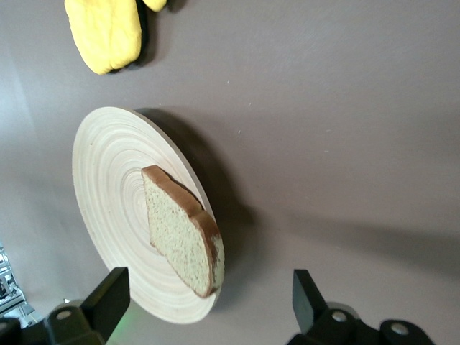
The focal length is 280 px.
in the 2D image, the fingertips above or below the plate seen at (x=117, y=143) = below
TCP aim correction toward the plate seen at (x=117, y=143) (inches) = 5 left; 3 up
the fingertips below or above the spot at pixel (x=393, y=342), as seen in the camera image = above
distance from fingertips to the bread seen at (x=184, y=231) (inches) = 5
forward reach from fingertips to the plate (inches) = 8
